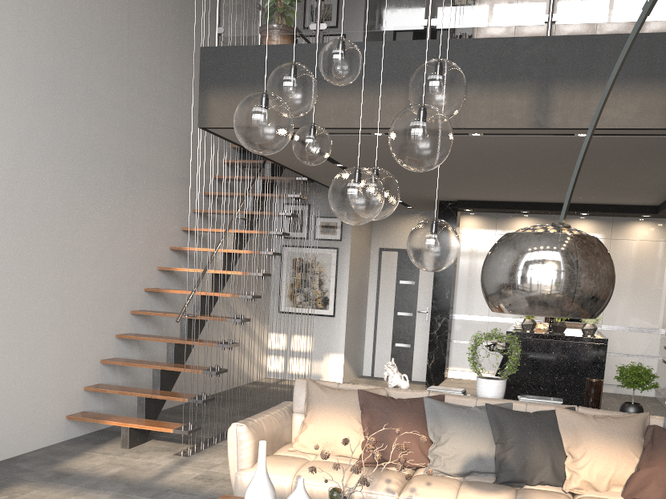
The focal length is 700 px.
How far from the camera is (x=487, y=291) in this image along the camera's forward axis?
67.3 inches

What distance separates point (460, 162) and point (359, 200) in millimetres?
3810

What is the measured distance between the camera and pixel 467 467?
4134mm

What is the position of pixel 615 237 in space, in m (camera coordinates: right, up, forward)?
(3.67, 0.14, 9.23)

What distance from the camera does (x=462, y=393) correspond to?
4942mm

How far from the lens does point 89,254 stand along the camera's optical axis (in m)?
6.34

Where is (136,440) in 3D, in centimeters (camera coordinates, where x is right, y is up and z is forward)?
(-170, -163, 591)

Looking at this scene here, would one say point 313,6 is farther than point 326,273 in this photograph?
No

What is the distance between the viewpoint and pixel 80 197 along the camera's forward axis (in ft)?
20.5

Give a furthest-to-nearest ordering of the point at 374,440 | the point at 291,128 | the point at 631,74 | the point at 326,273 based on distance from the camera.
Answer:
the point at 326,273
the point at 631,74
the point at 374,440
the point at 291,128

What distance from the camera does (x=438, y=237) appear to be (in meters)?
3.12

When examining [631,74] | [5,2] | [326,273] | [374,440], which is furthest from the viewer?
[326,273]

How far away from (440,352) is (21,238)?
5.70m

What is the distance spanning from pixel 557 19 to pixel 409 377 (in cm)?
687

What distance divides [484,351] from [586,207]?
7.55 ft

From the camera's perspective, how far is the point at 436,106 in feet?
9.50

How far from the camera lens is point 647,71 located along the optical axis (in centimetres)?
481

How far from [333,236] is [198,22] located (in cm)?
333

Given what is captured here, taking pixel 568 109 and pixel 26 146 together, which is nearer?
pixel 568 109

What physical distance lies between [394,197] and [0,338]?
3.57m

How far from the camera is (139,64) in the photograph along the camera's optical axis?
280 inches

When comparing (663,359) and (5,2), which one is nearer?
(5,2)

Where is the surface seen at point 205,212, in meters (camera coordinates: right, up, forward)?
(-1.43, 0.40, 8.08)
